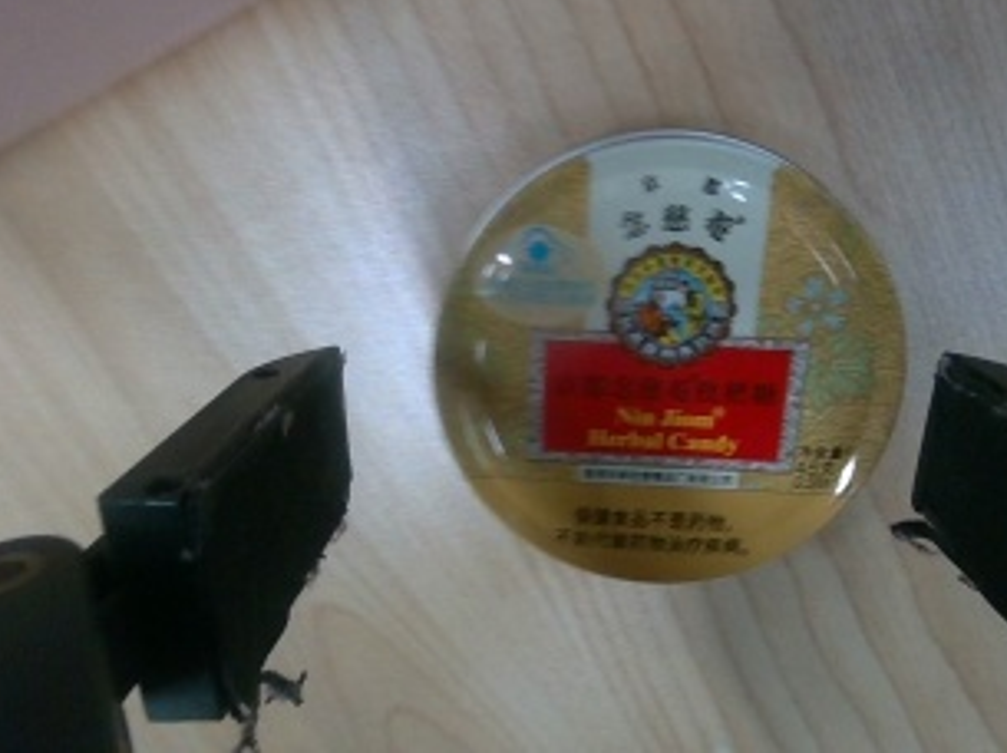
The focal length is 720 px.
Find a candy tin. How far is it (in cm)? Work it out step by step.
Pixel: (671, 355)
Opposite edges: (437, 356), (902, 356)
Span in the image = 902 − 437 = 465 px
Actual span ≈ 6.8 cm
Distance from the camera = focal length × actual span / span in the image = 720 × 6.8 / 465 = 10.5 cm
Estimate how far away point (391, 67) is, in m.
0.12
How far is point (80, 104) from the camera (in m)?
0.12
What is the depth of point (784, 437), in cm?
10.7
